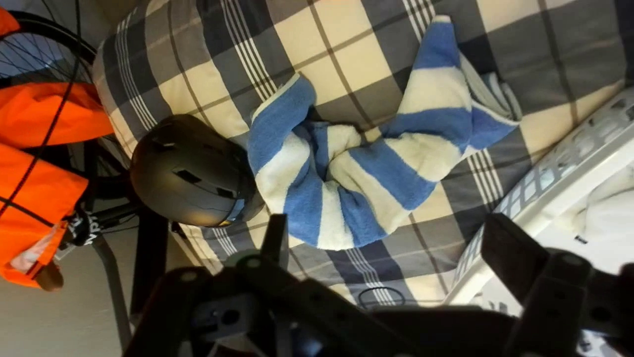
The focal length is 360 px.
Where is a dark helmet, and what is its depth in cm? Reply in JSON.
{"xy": [190, 170], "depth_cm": 73.4}
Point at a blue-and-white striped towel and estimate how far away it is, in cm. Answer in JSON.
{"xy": [301, 208], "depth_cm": 62.1}
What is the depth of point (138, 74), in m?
0.80
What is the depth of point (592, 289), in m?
0.11
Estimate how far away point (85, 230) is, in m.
1.31
